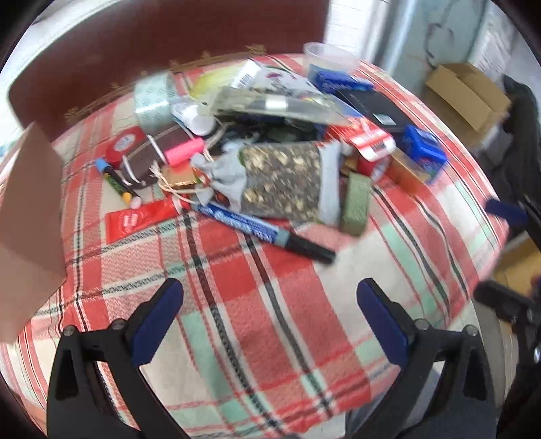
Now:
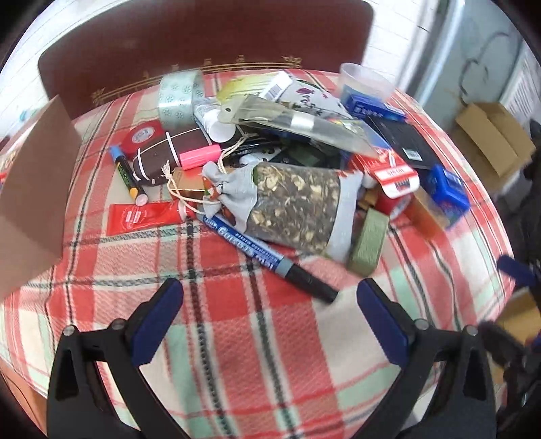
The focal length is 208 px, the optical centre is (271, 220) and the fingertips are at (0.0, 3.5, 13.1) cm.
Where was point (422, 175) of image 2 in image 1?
[396, 136]
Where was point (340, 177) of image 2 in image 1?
[319, 148]
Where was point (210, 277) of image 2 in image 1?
[214, 261]
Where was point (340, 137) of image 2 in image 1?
[313, 112]
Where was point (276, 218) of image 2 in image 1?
[267, 193]
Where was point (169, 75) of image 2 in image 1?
[141, 81]
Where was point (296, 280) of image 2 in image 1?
[295, 248]
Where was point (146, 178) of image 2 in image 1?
[136, 181]
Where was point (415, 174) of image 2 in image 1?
[388, 136]
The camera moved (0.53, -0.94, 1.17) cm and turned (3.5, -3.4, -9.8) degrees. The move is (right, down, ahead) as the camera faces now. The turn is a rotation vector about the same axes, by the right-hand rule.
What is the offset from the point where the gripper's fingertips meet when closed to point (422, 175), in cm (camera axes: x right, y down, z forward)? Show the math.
In image 1: (396, 136)
Lens distortion: too large to triangulate
Depth: about 20.8 cm
Right of the camera: about 19.2 cm
Down from the camera: about -5.7 cm
Offset = (right, down, depth) - fingertips = (19.2, -5.7, 20.8) - (0.0, 3.5, 13.1) = (19.2, -9.2, 7.7) cm
Is that point where the fingertips would close? no
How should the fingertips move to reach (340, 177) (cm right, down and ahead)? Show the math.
In image 1: (319, 148)
Lens distortion: small
Corrected for the turn = (319, 148) rotated by (-3.5, 3.4, 9.8) degrees = (342, 171)
Shift in y = 171 - 177 = -6 px, too small to triangulate
Depth: about 16.3 cm
Right of the camera: about 5.8 cm
Down from the camera: about -3.5 cm
Offset = (right, down, depth) - fingertips = (5.8, -3.5, 16.3) - (0.0, 3.5, 13.1) = (5.8, -7.0, 3.2) cm
Is that point where the fingertips would close? no
